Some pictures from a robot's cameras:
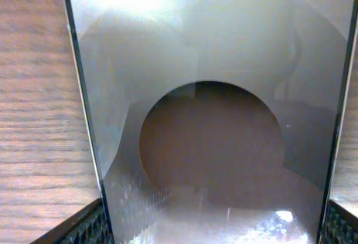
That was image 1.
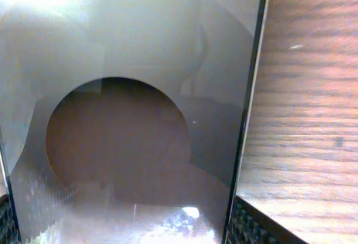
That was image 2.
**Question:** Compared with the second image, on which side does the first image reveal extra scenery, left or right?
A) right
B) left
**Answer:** B

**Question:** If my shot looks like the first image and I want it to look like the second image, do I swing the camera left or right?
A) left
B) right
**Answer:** B

